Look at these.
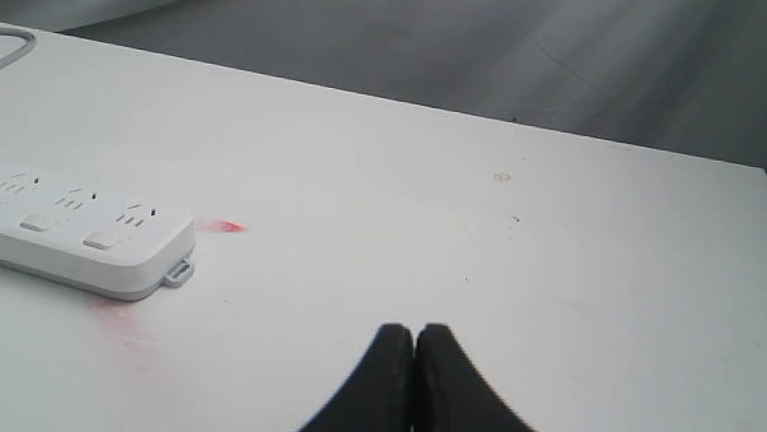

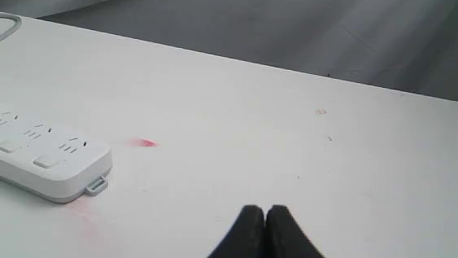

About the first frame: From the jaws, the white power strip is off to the left as seen in the photo.
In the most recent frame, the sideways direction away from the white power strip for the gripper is right.
